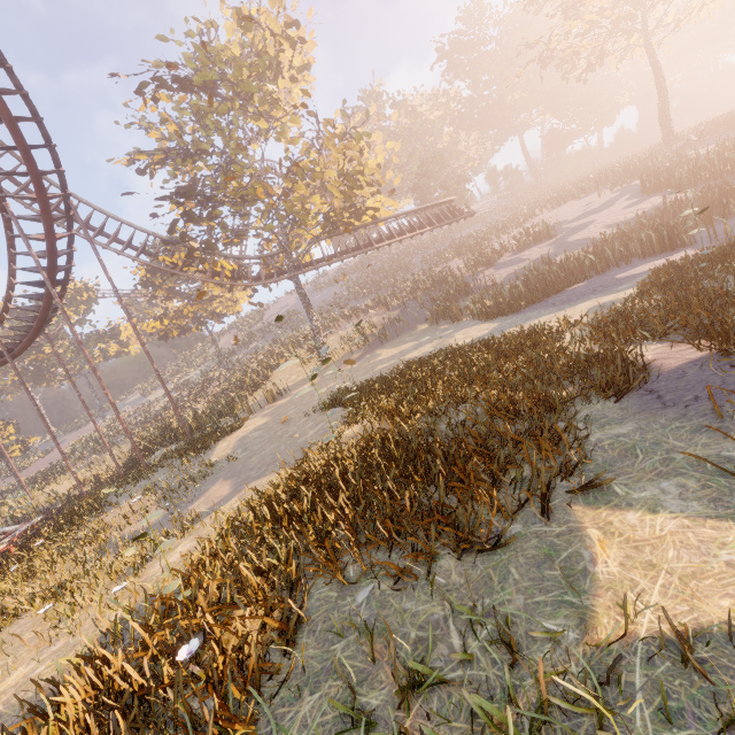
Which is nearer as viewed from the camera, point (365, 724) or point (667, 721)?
point (667, 721)

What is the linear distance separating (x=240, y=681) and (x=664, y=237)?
20018mm

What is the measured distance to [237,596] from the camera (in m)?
3.86

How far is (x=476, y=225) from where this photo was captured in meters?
59.8

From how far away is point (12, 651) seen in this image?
5477 millimetres

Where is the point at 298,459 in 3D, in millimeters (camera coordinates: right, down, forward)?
(-1521, 2024, 8047)

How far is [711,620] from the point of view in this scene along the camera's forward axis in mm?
2105

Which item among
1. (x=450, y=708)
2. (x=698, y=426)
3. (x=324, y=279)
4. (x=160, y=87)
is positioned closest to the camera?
(x=450, y=708)

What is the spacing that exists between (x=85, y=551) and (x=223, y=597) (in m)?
8.43

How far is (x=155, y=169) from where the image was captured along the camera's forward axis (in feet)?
74.0

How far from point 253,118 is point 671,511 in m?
26.0

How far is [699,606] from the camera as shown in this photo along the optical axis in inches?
86.6

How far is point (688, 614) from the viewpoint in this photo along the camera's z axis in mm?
2182

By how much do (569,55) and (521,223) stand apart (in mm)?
14578

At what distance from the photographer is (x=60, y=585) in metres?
7.69

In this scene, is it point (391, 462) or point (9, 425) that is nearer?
point (391, 462)

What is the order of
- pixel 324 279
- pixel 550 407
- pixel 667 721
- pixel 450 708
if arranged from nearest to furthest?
pixel 667 721 < pixel 450 708 < pixel 550 407 < pixel 324 279

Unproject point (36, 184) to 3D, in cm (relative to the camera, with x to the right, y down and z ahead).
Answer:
(-1246, -689, 1382)

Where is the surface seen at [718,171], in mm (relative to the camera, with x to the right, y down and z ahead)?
(19720, -11006, 20656)

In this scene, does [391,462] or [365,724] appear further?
[391,462]

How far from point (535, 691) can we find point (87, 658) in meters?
4.22

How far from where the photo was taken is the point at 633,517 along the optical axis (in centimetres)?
305

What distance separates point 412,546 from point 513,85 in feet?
243
